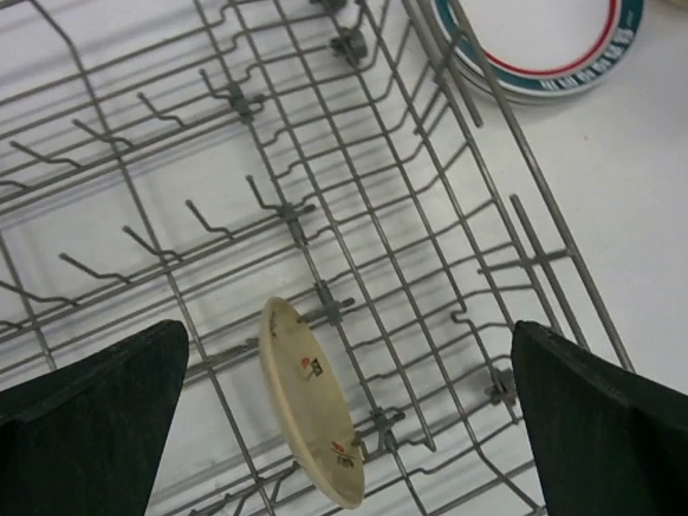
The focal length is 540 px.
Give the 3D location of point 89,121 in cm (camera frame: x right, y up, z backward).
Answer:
(-21.7, 11.6, -47.2)

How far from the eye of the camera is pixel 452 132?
49.9 centimetres

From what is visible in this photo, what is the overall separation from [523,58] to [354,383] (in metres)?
0.321

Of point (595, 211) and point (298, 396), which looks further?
point (595, 211)

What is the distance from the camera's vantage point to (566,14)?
487 millimetres

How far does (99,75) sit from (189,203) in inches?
5.38

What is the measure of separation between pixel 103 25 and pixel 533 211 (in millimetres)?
418

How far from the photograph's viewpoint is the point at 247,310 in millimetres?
471

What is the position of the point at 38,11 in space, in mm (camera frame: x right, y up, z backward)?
(-264, 212, -480)

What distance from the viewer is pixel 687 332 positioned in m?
0.498

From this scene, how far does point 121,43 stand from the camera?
1.581 feet

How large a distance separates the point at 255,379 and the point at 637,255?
37.2 cm

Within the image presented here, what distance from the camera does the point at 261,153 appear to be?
18.64 inches

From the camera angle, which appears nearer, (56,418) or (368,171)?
(56,418)

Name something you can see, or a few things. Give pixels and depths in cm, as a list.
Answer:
- upright tan plate (312, 404): 40.7 cm

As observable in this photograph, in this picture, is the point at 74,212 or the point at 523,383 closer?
the point at 523,383

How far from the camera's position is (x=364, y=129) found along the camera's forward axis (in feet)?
1.616

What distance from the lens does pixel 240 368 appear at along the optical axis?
1.529 feet
